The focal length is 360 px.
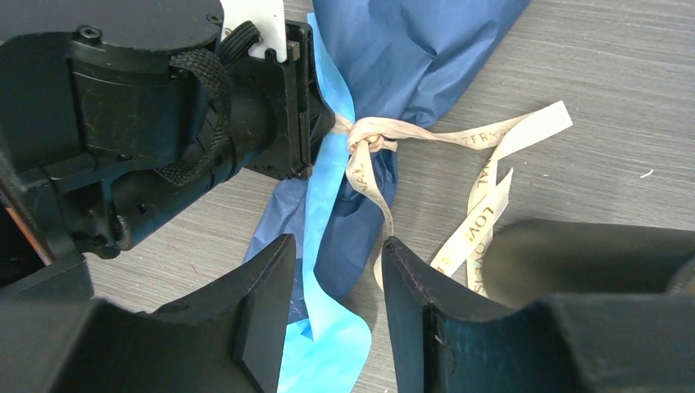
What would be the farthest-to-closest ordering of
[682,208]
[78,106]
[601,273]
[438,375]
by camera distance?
1. [682,208]
2. [601,273]
3. [78,106]
4. [438,375]

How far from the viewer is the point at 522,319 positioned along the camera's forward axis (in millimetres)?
40

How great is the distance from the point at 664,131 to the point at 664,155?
23mm

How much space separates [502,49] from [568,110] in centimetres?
8.7

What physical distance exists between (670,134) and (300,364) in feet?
1.316

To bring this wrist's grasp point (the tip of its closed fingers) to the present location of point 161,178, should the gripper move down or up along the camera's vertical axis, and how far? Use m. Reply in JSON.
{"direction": "up", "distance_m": 0.028}

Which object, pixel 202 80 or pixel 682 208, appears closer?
pixel 202 80

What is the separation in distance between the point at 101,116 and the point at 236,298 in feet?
0.242

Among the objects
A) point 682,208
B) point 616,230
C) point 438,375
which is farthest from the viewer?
point 682,208

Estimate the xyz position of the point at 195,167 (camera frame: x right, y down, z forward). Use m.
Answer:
(-0.067, -0.015, 0.160)

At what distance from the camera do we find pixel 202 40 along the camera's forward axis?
4.22 inches

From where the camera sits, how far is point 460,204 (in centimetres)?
34.8

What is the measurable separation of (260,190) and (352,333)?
173 millimetres

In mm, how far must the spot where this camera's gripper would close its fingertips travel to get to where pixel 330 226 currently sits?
169

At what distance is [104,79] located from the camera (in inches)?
3.86

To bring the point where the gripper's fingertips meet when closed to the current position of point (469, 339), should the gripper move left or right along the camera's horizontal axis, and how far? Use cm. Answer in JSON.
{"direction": "right", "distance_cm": 2.0}

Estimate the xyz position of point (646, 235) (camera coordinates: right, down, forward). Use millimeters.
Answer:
(142, 16, 164)

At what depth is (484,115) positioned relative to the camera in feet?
1.150

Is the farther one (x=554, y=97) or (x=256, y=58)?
(x=554, y=97)

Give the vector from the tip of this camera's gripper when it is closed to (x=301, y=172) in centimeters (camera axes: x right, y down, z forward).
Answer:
(-2.5, -3.7, 8.5)

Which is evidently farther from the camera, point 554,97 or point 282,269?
point 554,97

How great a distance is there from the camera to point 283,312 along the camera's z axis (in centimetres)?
12.2

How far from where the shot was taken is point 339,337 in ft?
1.023

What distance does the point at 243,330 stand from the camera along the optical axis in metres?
0.074

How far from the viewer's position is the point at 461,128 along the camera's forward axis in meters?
0.353

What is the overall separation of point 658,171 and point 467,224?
17.9cm

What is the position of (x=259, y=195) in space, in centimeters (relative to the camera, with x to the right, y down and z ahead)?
(-8.9, -0.6, 37.8)
